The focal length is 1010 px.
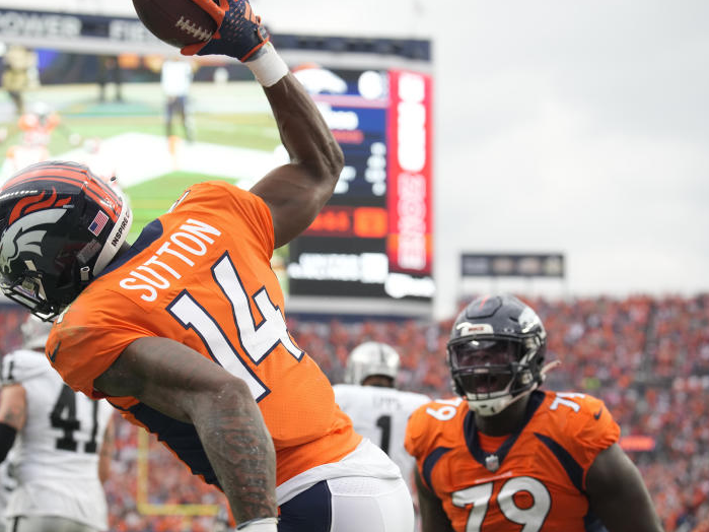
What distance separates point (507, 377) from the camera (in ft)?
11.8

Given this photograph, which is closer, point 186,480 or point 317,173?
point 317,173

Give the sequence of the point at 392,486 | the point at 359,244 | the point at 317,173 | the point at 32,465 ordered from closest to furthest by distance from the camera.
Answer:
the point at 392,486, the point at 317,173, the point at 32,465, the point at 359,244

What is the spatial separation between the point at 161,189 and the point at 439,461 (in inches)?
739

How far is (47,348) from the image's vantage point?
2.10 m

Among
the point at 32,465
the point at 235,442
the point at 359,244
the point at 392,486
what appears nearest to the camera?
the point at 235,442

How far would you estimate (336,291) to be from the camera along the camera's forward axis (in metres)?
21.4

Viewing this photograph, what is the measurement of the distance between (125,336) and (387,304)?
19610mm

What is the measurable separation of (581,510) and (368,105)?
1927 cm

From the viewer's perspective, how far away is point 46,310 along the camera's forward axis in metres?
2.46

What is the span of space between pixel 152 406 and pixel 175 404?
3.2 inches

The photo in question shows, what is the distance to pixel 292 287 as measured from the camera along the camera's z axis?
2151cm

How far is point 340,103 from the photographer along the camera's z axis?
72.7ft

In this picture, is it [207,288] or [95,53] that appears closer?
[207,288]

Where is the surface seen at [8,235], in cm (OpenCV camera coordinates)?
(-79, -7, 230)

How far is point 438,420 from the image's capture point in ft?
12.6

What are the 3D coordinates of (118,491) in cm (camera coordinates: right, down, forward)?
(-531, 507, 2253)

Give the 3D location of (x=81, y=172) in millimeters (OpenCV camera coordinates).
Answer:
(-652, -224, 2396)

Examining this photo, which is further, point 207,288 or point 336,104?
point 336,104

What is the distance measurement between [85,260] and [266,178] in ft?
2.00

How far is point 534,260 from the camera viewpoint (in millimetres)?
34538

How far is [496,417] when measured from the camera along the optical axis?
12.2ft

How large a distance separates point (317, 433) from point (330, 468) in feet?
0.28
